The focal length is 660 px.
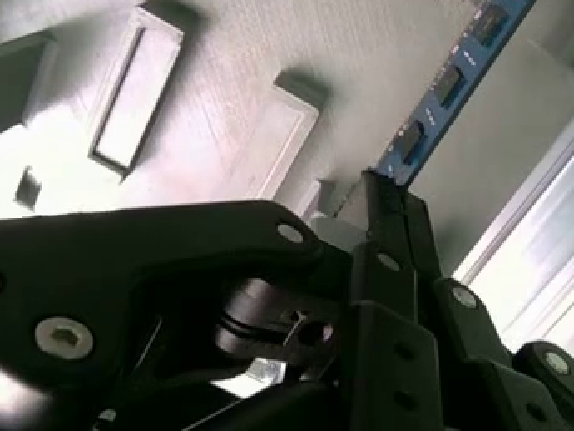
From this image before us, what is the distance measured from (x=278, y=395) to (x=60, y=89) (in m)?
0.177

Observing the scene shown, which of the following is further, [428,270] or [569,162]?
[569,162]

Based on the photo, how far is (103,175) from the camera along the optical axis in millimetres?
232

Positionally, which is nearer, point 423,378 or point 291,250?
point 423,378

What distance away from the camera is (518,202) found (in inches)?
9.04

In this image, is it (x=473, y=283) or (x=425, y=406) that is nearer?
(x=425, y=406)

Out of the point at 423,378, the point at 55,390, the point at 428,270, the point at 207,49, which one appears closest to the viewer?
the point at 55,390

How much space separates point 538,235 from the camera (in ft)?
0.770

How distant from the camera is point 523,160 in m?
0.219

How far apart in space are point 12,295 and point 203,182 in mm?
161

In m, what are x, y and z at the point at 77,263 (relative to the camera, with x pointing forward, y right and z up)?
(0.087, -0.027, -0.006)

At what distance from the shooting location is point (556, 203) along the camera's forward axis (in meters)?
0.229

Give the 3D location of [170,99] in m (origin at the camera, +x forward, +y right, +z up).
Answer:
(0.227, -0.038, 0.038)

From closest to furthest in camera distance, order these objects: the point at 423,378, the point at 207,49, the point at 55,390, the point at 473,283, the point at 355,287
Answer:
the point at 55,390 → the point at 423,378 → the point at 355,287 → the point at 207,49 → the point at 473,283

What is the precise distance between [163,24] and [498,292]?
0.496 feet

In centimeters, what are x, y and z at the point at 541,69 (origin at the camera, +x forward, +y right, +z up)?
(20.7, 8.1, 4.6)

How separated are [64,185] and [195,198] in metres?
0.052

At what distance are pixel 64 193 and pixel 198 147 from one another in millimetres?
60

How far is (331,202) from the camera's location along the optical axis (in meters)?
0.232

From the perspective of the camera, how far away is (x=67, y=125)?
237 millimetres

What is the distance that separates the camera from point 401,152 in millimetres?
170

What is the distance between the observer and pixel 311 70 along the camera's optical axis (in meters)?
0.217

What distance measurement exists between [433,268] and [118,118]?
130mm
